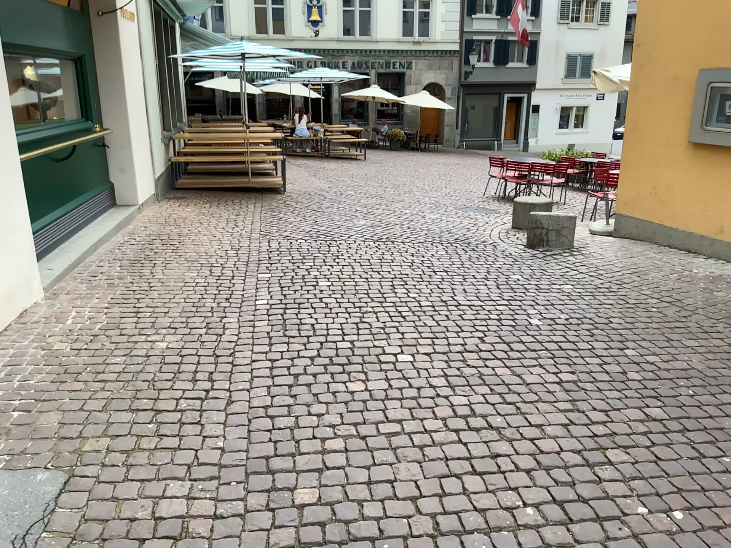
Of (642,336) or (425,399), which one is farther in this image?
(642,336)

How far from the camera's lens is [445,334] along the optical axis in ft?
13.3

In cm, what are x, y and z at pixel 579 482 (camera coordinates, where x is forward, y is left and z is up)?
(244, -88, -84)

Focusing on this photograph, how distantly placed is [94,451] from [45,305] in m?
2.07

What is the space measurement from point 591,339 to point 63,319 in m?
3.51

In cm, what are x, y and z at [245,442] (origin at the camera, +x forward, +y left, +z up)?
(272, 51, -75)

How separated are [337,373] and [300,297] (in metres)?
1.40

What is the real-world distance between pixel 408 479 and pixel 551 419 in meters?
0.88

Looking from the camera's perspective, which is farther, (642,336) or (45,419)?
(642,336)

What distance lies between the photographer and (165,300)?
4.58 metres

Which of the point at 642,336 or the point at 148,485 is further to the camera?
the point at 642,336

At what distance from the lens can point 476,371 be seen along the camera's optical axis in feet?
11.4

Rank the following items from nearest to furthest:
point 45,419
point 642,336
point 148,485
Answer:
point 148,485 → point 45,419 → point 642,336

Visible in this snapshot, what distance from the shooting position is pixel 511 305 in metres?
4.68

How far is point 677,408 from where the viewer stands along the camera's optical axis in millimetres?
3078

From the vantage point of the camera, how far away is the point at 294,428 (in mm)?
2846

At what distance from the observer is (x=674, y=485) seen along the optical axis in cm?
244

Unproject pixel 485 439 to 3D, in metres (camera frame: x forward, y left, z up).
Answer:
(2.76, -0.57, -0.75)

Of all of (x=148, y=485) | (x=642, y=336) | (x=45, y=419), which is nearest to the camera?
(x=148, y=485)

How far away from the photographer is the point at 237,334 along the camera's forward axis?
3980 mm

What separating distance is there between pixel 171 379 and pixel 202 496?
110 cm

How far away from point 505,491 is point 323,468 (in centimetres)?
74

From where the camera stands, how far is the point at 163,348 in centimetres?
372
